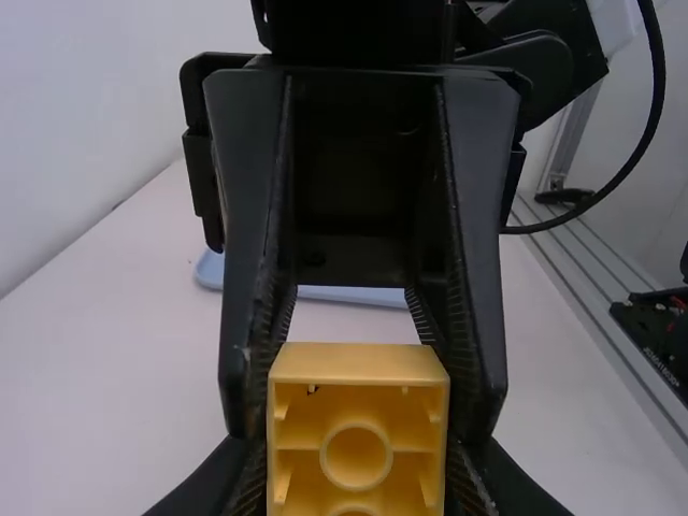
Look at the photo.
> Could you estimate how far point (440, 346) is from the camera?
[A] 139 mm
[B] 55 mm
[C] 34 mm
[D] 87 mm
D
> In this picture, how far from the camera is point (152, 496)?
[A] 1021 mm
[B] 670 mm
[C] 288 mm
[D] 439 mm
C
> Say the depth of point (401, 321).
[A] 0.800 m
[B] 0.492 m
B
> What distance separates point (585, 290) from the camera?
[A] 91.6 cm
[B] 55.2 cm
B
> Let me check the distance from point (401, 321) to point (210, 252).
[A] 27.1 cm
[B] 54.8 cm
A
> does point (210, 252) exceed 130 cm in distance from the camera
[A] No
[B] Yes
A
